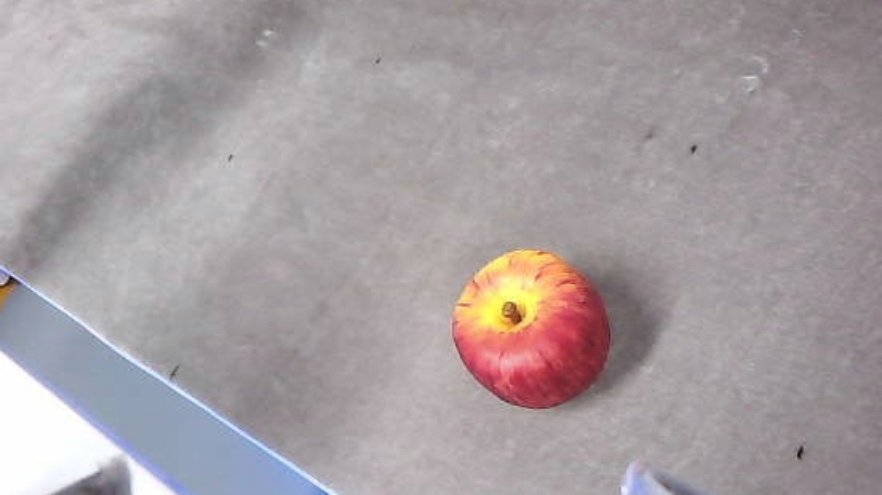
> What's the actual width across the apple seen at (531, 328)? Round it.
3in
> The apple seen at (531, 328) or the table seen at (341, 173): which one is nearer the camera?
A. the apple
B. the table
A
